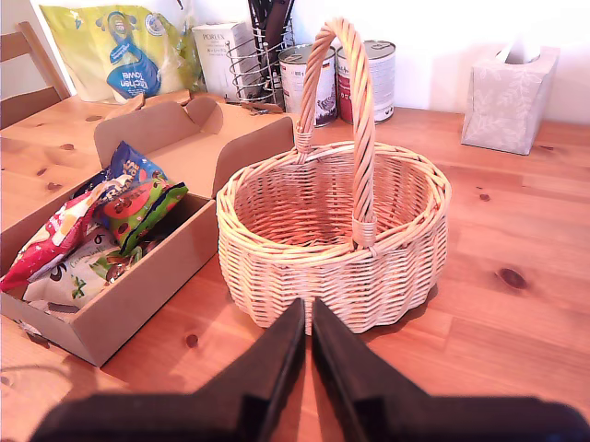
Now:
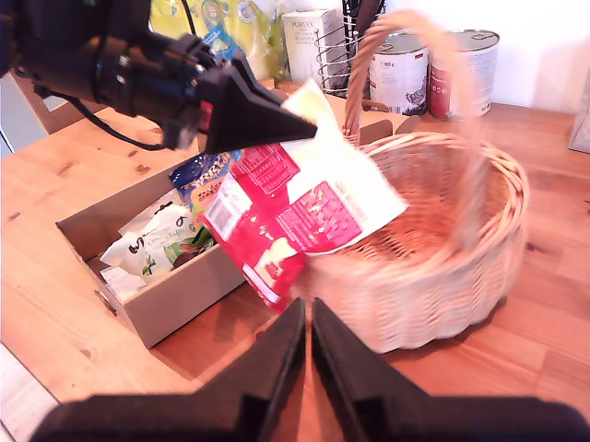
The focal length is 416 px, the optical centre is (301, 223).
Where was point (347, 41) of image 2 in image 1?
[258, 53]
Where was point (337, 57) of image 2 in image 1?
[251, 67]
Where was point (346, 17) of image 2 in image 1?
[255, 30]
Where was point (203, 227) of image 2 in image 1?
[128, 238]
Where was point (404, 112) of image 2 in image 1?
[317, 118]
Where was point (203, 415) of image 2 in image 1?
on the gripper
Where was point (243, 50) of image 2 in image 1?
[155, 62]
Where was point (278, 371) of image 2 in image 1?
on the gripper
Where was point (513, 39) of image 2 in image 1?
[409, 48]
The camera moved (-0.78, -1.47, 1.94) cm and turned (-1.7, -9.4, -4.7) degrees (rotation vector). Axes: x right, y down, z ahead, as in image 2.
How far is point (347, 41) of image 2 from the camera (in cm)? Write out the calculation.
Same point in image 1: (258, 53)
Lens distortion: small
With the camera's turn undone = (258, 53) rotated by (1.7, 9.4, 4.7) degrees = (341, 38)
Disparity in x = 341 - 347 = -6 px, too small to triangulate
Depth by eye ≈ 75.6 cm
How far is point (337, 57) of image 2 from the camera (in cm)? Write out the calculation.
Same point in image 1: (251, 67)
Lens distortion: small
With the camera's turn undone = (251, 67) rotated by (1.7, 9.4, 4.7) degrees = (333, 53)
Disparity in x = 333 - 337 = -4 px, too small to triangulate
Depth by eye ≈ 79.0 cm
